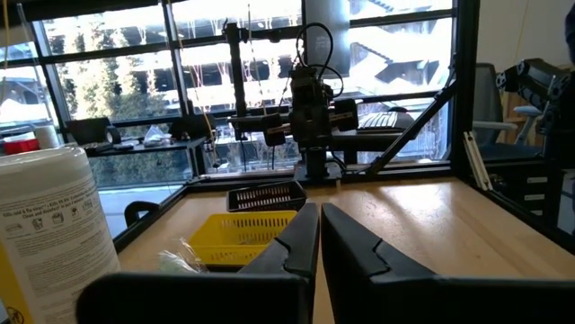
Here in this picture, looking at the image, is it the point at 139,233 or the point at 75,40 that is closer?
the point at 139,233

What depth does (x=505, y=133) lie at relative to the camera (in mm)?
1953

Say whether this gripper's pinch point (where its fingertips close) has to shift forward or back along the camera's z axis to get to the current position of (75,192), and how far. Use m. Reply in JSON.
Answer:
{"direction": "forward", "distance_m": 0.193}

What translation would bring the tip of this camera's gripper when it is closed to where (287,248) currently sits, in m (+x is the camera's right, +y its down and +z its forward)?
(-0.011, 0.001, -0.041)

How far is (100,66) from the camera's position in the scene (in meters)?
2.80

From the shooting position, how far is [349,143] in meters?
1.03

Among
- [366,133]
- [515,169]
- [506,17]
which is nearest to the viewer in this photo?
[515,169]

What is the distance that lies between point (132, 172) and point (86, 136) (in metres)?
1.01

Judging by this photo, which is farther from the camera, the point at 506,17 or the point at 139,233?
the point at 506,17

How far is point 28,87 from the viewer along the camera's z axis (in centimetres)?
281.4

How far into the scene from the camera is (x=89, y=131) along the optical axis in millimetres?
2207

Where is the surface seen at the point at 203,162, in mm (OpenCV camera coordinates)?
(-700, -20, 2350)

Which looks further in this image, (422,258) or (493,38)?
(493,38)

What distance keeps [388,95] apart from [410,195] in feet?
7.06

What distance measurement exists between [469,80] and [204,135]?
78.57 inches

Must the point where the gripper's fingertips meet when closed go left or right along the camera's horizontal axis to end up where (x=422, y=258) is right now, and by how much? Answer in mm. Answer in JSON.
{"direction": "right", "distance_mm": 182}

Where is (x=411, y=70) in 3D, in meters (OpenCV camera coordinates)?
(1.069, -0.827, 2.542)

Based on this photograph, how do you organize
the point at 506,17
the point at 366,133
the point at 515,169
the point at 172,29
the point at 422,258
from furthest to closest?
the point at 172,29, the point at 506,17, the point at 366,133, the point at 515,169, the point at 422,258

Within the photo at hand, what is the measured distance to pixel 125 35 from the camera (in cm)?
272.4

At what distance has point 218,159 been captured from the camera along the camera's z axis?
2.68 metres

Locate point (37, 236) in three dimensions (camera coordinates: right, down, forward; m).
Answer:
(-0.246, 0.069, 0.280)

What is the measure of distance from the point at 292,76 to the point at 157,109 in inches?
103.32

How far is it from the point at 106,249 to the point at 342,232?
35.7 centimetres

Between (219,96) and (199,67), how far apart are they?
32.6 centimetres

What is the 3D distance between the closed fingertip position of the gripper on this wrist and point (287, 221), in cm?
38.7

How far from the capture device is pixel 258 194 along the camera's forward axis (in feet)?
2.10

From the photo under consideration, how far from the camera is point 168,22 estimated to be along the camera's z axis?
2.64 m
